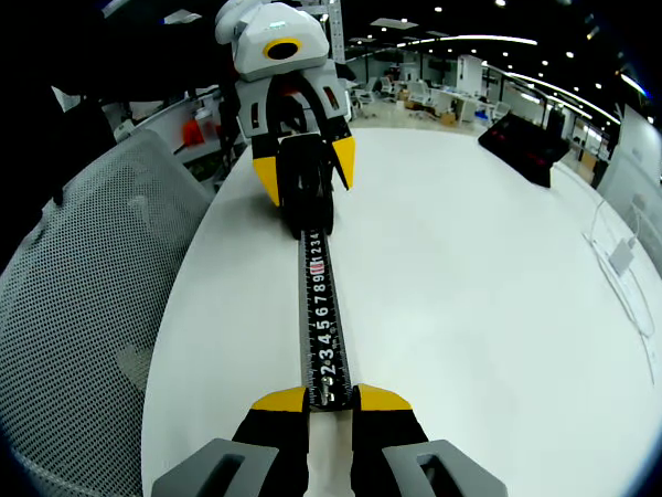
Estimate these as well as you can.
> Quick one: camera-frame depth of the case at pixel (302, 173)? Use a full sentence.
From where the picture was taken, the case at pixel (302, 173) is about 197 mm away.
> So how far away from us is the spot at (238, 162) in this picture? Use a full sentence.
The range from the camera to the spot at (238, 162) is 411 mm.
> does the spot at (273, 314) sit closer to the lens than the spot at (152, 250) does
Yes
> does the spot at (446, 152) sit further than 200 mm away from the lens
Yes
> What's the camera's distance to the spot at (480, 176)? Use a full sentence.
In this image, the depth of the spot at (480, 176) is roughly 319 mm.
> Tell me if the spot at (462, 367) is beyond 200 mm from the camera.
No
